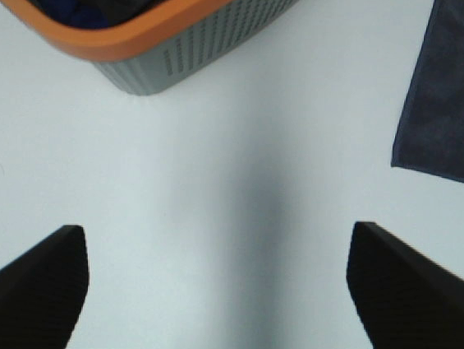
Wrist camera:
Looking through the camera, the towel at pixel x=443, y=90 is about 419 millimeters away.
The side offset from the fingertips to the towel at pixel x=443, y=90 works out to 235 millimeters to the right.
